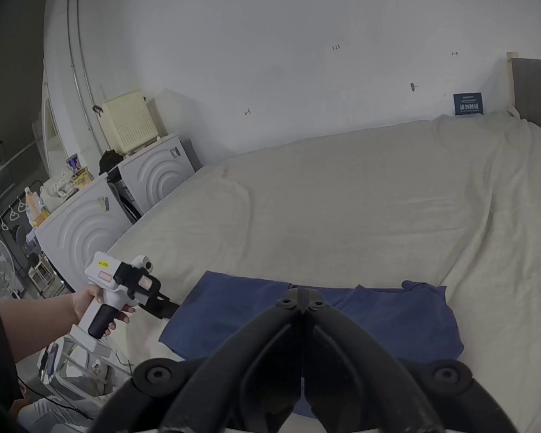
**Which is farther out, the surface at (x=331, y=367) or the surface at (x=134, y=214)?**
The surface at (x=134, y=214), it's more distant.

**Has the surface at (x=279, y=103) got more than 600 mm of space between it and the camera?**
Yes

**camera to the surface at (x=121, y=156) distance pls
I need it in millimeters.**
I'd say 1306 mm.

**Which is the more faraway one, the surface at (x=255, y=169) or the surface at (x=309, y=116)?**
The surface at (x=309, y=116).

